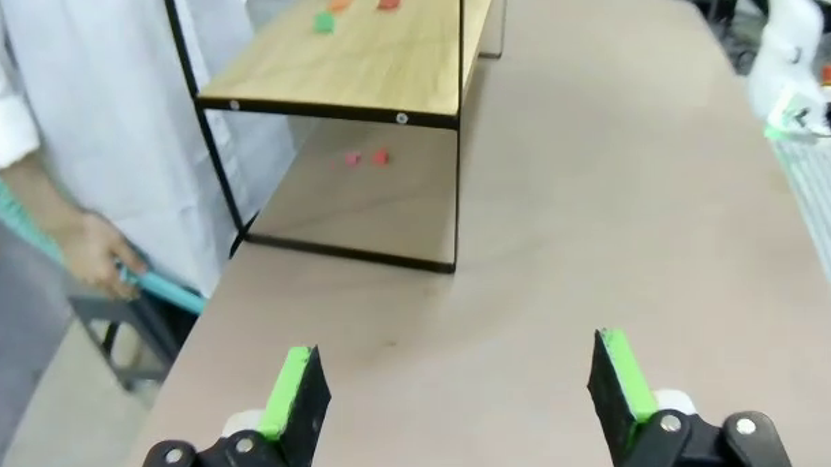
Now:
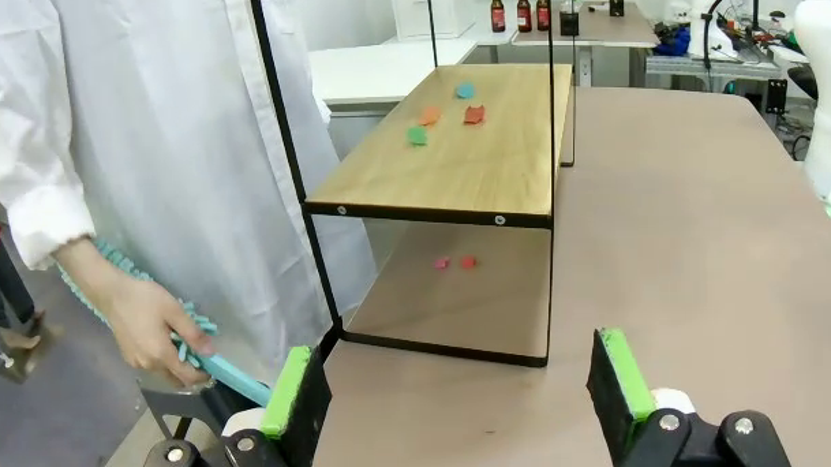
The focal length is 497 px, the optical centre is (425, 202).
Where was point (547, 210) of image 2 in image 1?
[454, 110]
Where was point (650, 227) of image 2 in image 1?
[576, 128]
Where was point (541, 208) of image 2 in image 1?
[447, 106]
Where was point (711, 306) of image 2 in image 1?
[635, 219]
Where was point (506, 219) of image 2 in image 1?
[409, 117]
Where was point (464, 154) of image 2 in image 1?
[372, 44]
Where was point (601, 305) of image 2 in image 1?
[515, 206]
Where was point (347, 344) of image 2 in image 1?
[251, 246]
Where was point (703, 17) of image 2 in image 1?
out of view
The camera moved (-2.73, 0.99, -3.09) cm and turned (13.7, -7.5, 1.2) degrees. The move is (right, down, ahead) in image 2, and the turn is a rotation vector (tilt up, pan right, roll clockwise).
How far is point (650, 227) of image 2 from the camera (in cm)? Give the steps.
In image 1: (576, 128)
Lens distortion: too large to triangulate
Depth ~ 57.8 cm
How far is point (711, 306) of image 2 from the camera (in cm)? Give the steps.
In image 1: (635, 219)
Lens distortion: too large to triangulate
Depth ~ 44.4 cm
